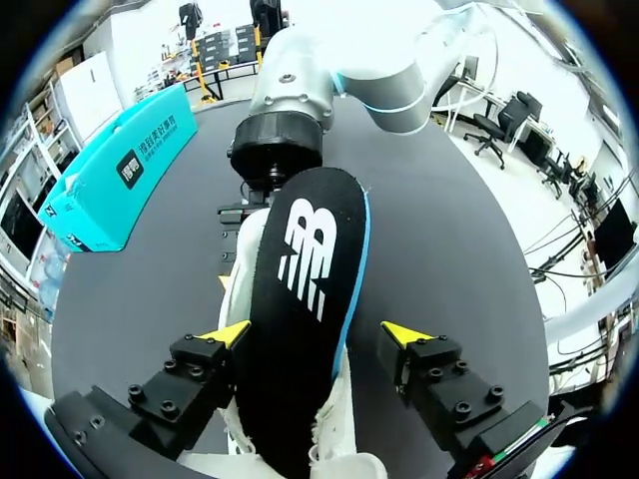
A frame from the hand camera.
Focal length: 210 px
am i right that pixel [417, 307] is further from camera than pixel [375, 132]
no
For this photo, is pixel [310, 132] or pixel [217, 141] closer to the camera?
pixel [310, 132]
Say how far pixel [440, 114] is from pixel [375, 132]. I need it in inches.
125.8
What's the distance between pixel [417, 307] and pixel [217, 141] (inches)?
19.7
